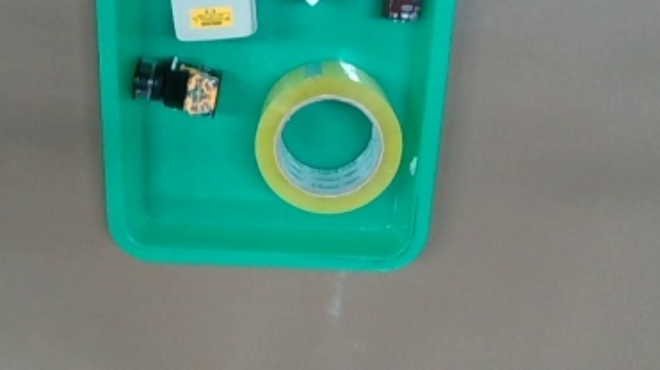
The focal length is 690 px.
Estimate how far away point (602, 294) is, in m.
0.610
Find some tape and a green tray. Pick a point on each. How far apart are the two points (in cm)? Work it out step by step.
Tape: pixel (330, 136), depth ≈ 56.8 cm
Green tray: pixel (123, 56), depth ≈ 52.9 cm
Gap in the image plane ≈ 17.3 cm
Depth gap = 56.8 − 52.9 = 3.9 cm
Total distance = √(gap in the image plane² + depth gap²) = √(17.3² + 3.9²) = 17.7 cm
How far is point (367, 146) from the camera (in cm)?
56.4
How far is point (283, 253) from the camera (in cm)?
58.1
